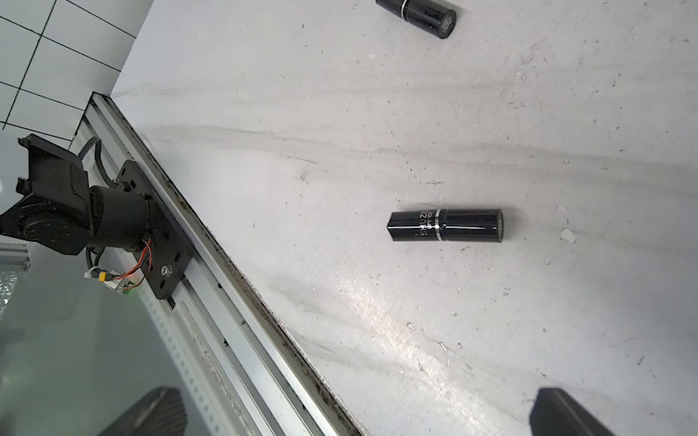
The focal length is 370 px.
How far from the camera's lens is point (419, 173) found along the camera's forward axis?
0.276 meters

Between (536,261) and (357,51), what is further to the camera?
(357,51)

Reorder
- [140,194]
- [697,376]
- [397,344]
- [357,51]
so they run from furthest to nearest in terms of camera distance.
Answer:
1. [140,194]
2. [357,51]
3. [397,344]
4. [697,376]

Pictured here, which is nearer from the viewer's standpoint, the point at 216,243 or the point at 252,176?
the point at 252,176

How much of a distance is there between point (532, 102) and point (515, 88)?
0.015 metres

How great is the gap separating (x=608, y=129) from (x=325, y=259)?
0.217 metres

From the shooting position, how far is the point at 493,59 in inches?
10.04

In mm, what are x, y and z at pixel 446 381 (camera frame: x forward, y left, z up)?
(245, -64, -100)

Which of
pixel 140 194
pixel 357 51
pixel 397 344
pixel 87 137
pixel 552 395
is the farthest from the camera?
pixel 87 137

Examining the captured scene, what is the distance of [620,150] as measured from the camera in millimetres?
208

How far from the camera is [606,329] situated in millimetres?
201

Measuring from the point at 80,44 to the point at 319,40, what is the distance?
1.514 ft

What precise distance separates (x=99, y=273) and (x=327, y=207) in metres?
0.331

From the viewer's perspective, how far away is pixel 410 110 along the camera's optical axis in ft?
0.940

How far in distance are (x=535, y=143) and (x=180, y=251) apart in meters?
0.361

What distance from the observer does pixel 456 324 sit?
24.6cm

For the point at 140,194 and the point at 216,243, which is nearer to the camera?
the point at 216,243

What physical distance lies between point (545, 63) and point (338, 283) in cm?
21.2

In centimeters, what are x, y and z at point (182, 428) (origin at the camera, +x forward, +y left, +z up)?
(10.0, 4.4, -5.1)

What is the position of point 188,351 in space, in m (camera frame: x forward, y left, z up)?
(0.386, 0.164, -0.127)

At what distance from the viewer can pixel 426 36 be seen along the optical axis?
0.944 feet

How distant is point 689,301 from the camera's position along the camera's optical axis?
184 millimetres

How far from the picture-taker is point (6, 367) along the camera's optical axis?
2.027 ft
